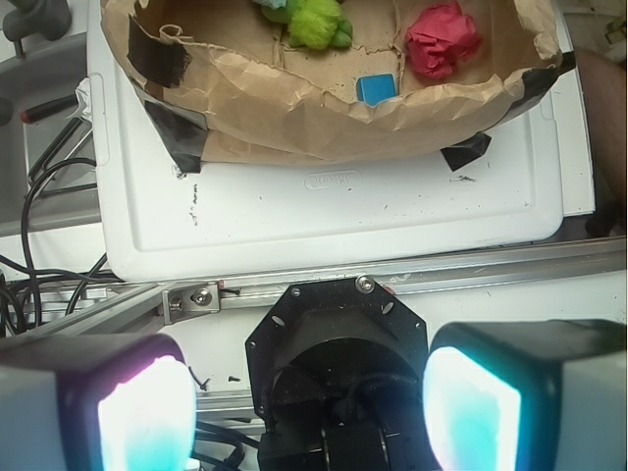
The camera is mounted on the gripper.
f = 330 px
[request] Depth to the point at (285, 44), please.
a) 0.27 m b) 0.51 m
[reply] a
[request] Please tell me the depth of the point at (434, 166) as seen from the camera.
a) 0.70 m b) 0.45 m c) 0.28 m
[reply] c
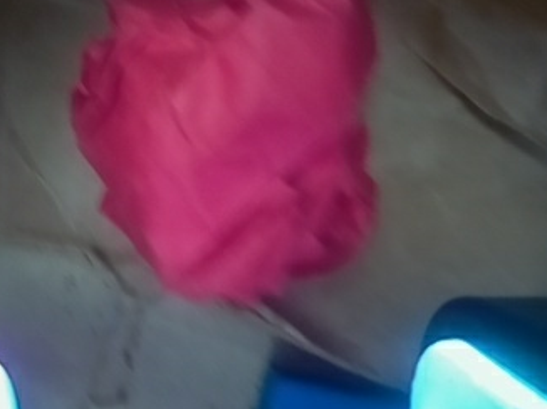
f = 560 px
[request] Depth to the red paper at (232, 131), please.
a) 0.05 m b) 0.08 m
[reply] b
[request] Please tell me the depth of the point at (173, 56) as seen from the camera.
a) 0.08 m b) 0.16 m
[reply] a
